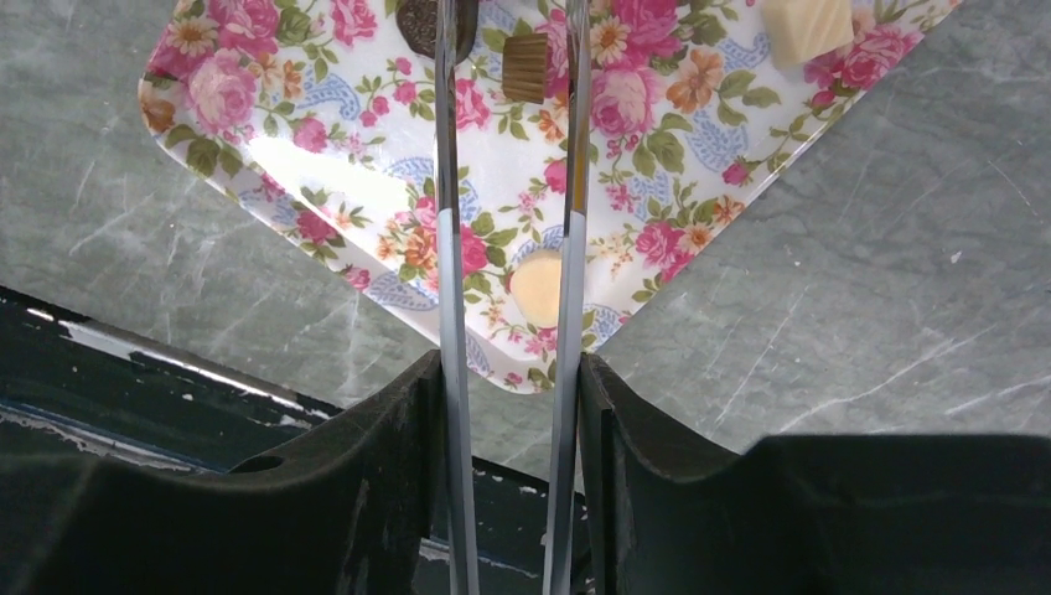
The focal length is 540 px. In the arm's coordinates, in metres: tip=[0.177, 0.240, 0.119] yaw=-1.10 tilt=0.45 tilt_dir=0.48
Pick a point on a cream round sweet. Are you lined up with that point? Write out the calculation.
Cream round sweet: at (538, 275)
Where the gripper would land: (524, 241)
Offset right in the picture ≈ 0.007 m
Offset up in the picture ≈ -0.009 m
Picture right, in the arm's axes = (cos(yaw), sin(yaw)) = (cos(-1.10), sin(-1.10)) = (0.454, -0.891)
Picture up, in the arm's axes = (-sin(yaw), cos(yaw)) = (0.891, 0.454)
Move = offset right * picture right + offset up * picture up = 0.007 * (0.454, -0.891) + (-0.009) * (0.891, 0.454) = (-0.005, -0.010) m
New position = tip + move = (0.177, 0.240) + (-0.005, -0.010) = (0.172, 0.230) m
Length of the move = sqrt((-0.005)^2 + (-0.010)^2) = 0.011 m
Lined up (within 0.02 m)? 0.011 < 0.02, so yes
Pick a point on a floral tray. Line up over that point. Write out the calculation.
Floral tray: at (286, 89)
Where the gripper would land: (524, 241)
Offset right in the picture ≈ -0.095 m
Offset up in the picture ≈ 0.066 m
Picture right, in the arm's axes = (cos(yaw), sin(yaw)) = (cos(-1.10), sin(-1.10)) = (0.454, -0.891)
Picture up, in the arm's axes = (-sin(yaw), cos(yaw)) = (0.891, 0.454)
Move = offset right * picture right + offset up * picture up = -0.095 * (0.454, -0.891) + 0.066 * (0.891, 0.454) = (0.016, 0.115) m
New position = tip + move = (0.177, 0.240) + (0.016, 0.115) = (0.193, 0.355) m
Length of the move = sqrt(0.016^2 + 0.115^2) = 0.116 m
Lined up before the move (within 0.02 m)? 0.116 >= 0.02, so no
